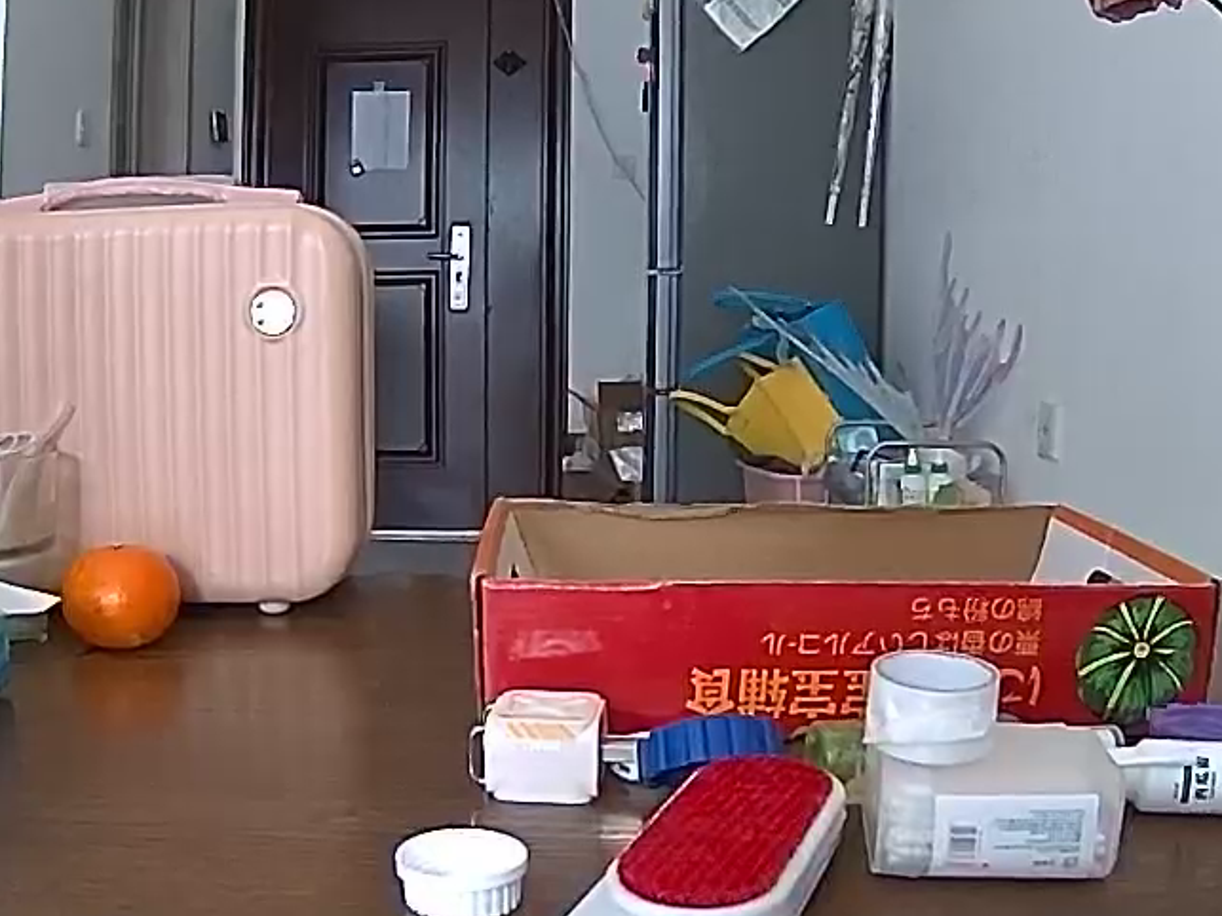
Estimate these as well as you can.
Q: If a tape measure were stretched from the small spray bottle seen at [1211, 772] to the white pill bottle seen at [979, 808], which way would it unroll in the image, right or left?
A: left
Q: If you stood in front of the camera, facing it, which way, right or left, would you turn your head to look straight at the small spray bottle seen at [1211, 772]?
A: left
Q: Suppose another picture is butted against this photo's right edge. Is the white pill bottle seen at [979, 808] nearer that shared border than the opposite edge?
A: yes
